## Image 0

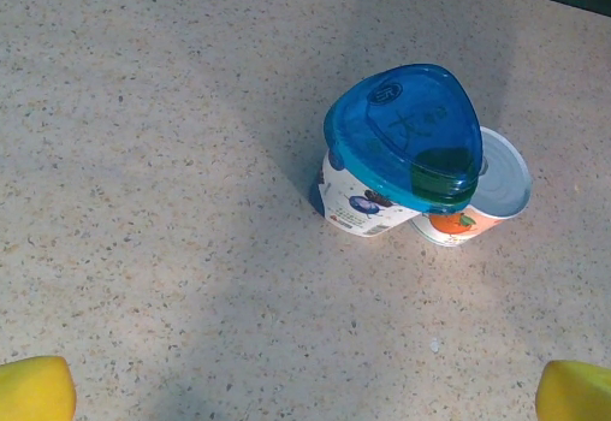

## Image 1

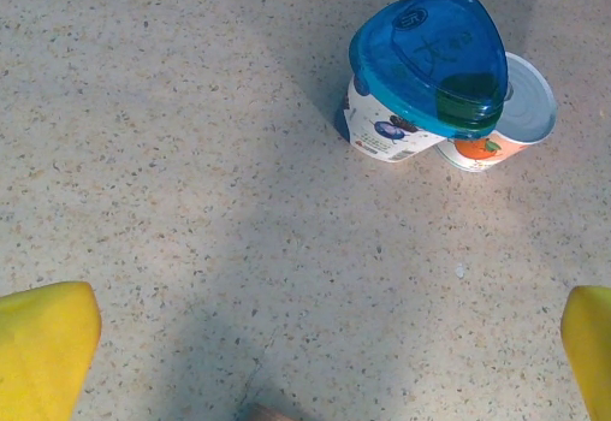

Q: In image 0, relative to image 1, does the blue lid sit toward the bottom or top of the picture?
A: Bottom
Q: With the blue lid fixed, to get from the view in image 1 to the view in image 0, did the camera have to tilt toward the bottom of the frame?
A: No
